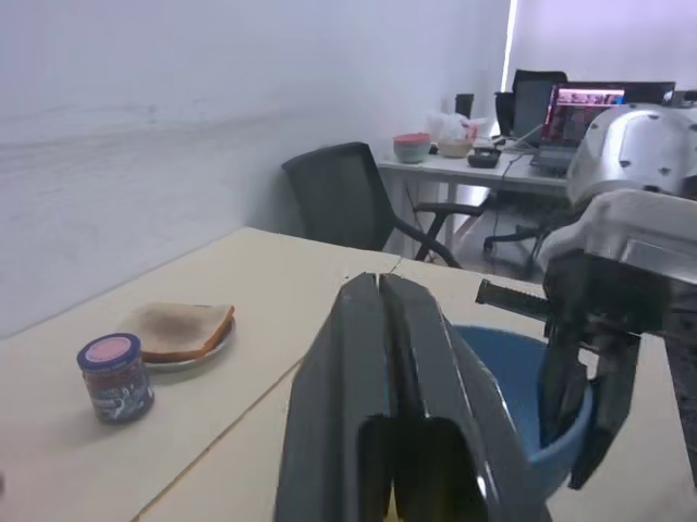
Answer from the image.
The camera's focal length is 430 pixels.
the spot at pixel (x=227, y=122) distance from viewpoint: 0.83 meters
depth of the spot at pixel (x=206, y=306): 0.58 meters
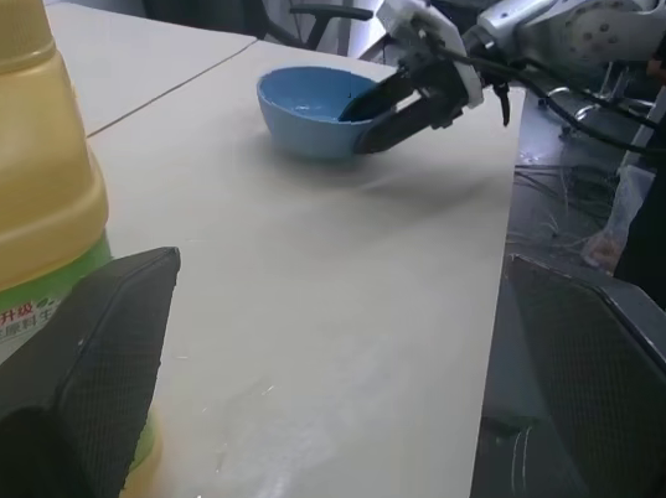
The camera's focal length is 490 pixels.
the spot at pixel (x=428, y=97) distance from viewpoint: 0.39 meters
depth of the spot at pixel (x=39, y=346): 0.06 meters
